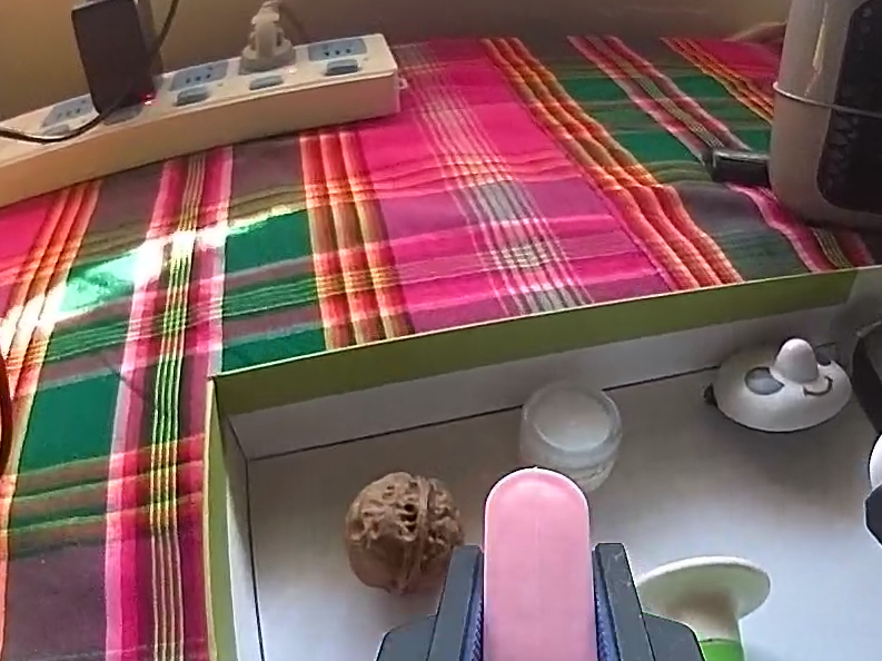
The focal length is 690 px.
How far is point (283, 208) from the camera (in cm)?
27.3
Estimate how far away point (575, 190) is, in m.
0.294
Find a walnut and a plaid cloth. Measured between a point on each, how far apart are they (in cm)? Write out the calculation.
Walnut: at (400, 526), depth ≈ 14.7 cm
Plaid cloth: at (548, 209), depth ≈ 28.0 cm
Offset in the image plane ≈ 11.2 cm
Depth offset = 28.0 - 14.7 = 13.3 cm
Total distance = √(offset in the image plane² + depth offset²) = √(11.2² + 13.3²) = 17.4 cm
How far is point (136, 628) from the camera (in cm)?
14.9
